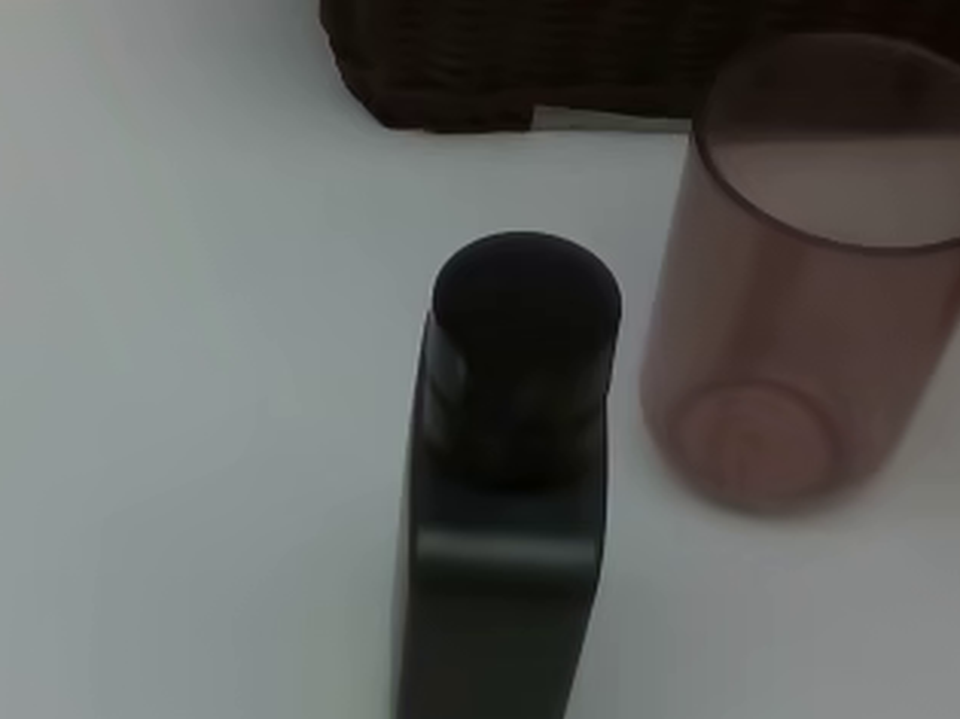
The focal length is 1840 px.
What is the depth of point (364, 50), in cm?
48.1
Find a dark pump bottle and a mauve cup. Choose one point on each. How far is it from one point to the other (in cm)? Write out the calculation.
Dark pump bottle: pixel (510, 415), depth ~ 30.1 cm
Mauve cup: pixel (857, 172), depth ~ 40.0 cm
Gap in the image plane ~ 10.4 cm
Depth gap = 40.0 - 30.1 = 9.9 cm
Distance = sqrt(gap in the image plane**2 + depth gap**2) = sqrt(10.4**2 + 9.9**2) = 14.4 cm
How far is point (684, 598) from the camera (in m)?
0.421
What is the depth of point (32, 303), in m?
0.471
